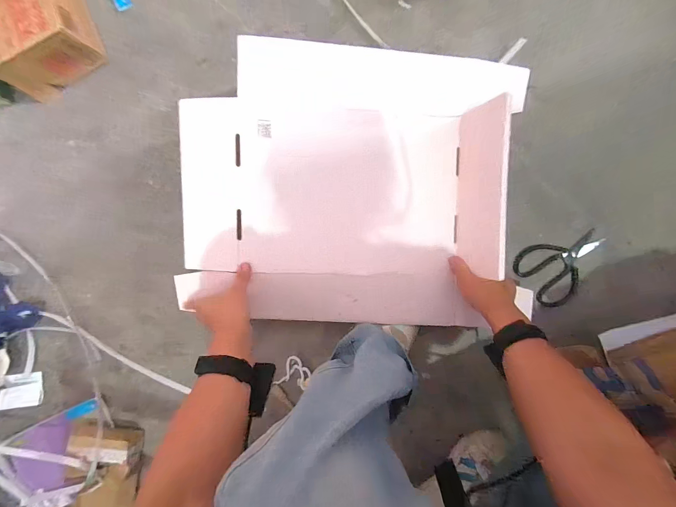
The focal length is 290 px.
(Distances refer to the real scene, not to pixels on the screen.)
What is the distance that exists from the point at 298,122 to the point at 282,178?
0.092 m

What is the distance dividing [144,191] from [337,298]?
45.6 centimetres

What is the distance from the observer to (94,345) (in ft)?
1.999

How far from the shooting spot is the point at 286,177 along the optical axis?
484 millimetres

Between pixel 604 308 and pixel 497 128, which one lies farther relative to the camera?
pixel 604 308

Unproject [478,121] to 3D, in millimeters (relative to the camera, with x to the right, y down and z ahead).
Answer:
(230, -216, 482)

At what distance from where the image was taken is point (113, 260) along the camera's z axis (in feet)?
2.016

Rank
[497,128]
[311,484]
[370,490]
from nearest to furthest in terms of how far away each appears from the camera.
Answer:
[311,484], [370,490], [497,128]

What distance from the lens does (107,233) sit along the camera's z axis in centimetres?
61.3

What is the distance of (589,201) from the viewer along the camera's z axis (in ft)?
1.675

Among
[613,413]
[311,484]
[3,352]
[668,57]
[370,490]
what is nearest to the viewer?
[311,484]

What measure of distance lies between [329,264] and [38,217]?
617mm

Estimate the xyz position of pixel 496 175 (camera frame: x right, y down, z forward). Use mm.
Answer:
(237, -116, 440)

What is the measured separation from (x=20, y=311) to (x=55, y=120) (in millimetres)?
411

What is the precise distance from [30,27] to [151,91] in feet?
0.630

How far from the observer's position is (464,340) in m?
0.557

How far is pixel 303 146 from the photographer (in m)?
0.478

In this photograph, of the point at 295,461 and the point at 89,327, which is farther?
the point at 89,327

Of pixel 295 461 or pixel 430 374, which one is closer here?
pixel 295 461

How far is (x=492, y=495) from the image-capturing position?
41.3 centimetres

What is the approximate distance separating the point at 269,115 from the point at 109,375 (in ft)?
2.009

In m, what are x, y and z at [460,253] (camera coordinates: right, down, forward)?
(0.212, 0.000, 0.508)

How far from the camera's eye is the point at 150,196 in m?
0.613
